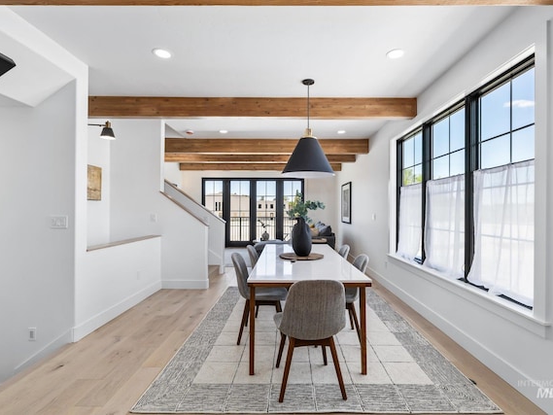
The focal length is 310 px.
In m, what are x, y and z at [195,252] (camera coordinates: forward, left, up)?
(4.78, 1.23, -0.68)

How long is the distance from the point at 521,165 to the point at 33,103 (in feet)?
12.9

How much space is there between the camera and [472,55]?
2.60m

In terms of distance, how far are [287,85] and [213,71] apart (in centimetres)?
79

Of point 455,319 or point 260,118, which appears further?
point 260,118

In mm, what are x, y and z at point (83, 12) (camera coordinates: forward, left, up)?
(2119, 1307, 1322)

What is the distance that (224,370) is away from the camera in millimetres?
2339

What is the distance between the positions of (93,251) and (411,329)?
326 cm

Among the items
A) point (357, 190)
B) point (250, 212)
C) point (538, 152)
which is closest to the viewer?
point (538, 152)

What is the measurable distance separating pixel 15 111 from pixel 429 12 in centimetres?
349

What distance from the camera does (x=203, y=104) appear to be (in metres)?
3.72

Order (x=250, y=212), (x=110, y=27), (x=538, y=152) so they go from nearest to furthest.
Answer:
(x=538, y=152)
(x=110, y=27)
(x=250, y=212)

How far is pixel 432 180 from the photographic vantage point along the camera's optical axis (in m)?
3.45

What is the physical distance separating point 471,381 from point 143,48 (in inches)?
140

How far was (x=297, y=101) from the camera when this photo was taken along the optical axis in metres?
3.72

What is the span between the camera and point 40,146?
9.35 ft

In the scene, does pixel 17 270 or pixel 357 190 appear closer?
pixel 17 270

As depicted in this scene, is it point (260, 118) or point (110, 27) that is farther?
point (260, 118)

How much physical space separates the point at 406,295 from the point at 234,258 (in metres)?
2.42

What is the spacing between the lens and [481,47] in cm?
248

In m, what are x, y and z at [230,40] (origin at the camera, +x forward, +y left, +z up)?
(2.47, 0.36, 1.32)

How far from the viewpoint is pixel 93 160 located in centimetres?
430

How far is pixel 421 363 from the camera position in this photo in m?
2.42
